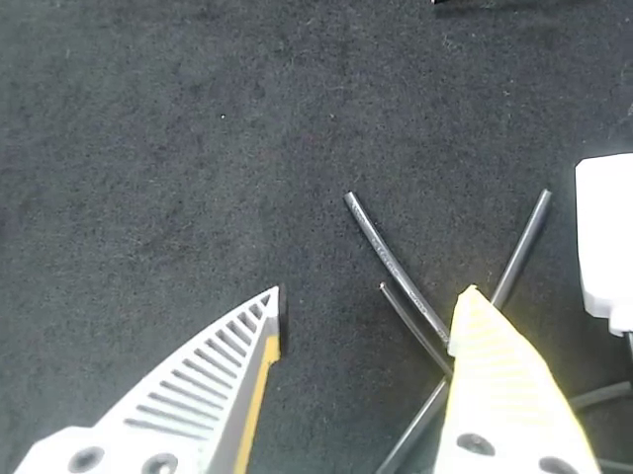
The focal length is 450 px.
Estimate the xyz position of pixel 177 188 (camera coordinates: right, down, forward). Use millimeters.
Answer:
(-51, -17, 181)

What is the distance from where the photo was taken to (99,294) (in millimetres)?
173

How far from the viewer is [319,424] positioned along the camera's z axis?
0.518 ft

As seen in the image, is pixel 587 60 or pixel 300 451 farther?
pixel 587 60

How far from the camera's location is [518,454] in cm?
7.0

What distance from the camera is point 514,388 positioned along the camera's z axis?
8.9 centimetres

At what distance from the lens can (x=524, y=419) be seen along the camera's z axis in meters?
0.080

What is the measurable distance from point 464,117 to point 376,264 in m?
0.070

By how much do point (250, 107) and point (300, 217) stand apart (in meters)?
0.052

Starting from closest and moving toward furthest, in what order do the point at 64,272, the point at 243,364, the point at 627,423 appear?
the point at 243,364 → the point at 627,423 → the point at 64,272

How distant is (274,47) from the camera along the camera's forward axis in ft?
0.628

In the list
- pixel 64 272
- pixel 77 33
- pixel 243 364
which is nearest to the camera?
pixel 243 364

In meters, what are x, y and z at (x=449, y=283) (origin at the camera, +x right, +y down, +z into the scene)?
(0.053, 0.019, 0.166)

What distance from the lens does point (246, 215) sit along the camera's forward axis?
6.94 inches

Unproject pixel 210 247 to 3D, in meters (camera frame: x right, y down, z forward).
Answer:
(-0.037, 0.006, 0.174)

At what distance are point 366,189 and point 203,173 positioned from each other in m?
0.066

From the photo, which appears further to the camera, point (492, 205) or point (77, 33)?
point (77, 33)

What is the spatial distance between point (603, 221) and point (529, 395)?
0.079 m

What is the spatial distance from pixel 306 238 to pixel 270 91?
0.212ft

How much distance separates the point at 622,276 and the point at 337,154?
0.103m

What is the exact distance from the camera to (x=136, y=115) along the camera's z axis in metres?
0.189

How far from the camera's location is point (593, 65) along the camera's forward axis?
0.182 metres
